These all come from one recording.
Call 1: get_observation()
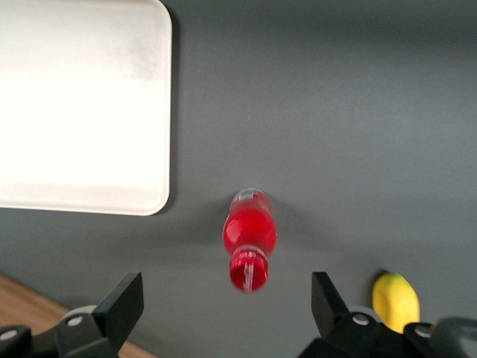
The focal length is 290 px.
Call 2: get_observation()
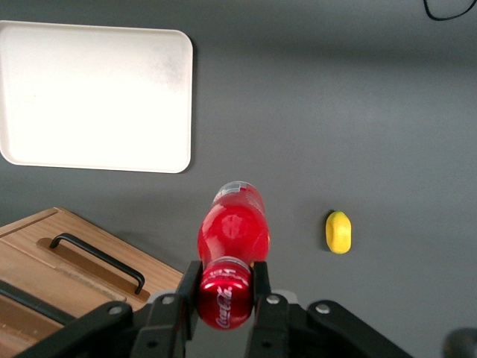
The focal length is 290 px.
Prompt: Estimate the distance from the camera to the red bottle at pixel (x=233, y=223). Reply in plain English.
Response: From the viewpoint of this photo, the red bottle at pixel (x=233, y=223) is 0.18 m away.

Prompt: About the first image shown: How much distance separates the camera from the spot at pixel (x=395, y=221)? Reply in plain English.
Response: From where the picture was taken, the spot at pixel (x=395, y=221) is about 0.38 m away.

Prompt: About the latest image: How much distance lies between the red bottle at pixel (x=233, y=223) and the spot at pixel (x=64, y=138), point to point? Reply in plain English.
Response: The real-world distance between the red bottle at pixel (x=233, y=223) and the spot at pixel (x=64, y=138) is approximately 0.53 m.

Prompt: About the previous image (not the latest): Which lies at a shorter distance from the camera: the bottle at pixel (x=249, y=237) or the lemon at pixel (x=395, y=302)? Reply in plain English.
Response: When the bottle at pixel (x=249, y=237) and the lemon at pixel (x=395, y=302) are compared by distance to the camera, the closer is the bottle.

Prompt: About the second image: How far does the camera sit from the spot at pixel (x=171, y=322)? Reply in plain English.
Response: Looking through the camera, the spot at pixel (x=171, y=322) is about 0.10 m away.

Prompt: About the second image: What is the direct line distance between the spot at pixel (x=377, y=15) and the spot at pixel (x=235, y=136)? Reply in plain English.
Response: The spot at pixel (x=235, y=136) lies at a distance from the spot at pixel (x=377, y=15) of about 0.35 m.

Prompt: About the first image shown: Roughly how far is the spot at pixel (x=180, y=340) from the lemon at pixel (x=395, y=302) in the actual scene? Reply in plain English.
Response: The distance of the spot at pixel (x=180, y=340) from the lemon at pixel (x=395, y=302) is about 0.30 m.

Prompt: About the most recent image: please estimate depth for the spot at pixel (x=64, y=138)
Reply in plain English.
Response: The distance between the camera and the spot at pixel (x=64, y=138) comes out to 0.57 m.

